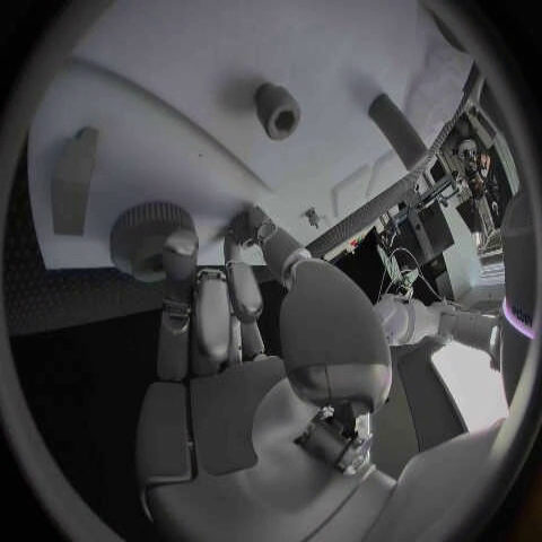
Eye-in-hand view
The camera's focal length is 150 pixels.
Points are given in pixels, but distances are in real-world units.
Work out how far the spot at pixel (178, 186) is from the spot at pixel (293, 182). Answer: About 7.3 cm apart.
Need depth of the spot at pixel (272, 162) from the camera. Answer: I'd estimate 7.4 cm.
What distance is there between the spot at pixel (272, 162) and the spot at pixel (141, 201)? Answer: Just about 7.3 cm.
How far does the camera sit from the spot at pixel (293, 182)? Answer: It's about 9.9 cm away.
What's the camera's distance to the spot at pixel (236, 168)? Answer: Approximately 8.2 cm.
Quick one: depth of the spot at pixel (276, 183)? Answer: About 9.1 cm from the camera.
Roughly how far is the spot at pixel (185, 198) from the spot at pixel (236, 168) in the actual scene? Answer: About 3.3 cm apart.
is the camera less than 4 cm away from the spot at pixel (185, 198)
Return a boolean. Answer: false
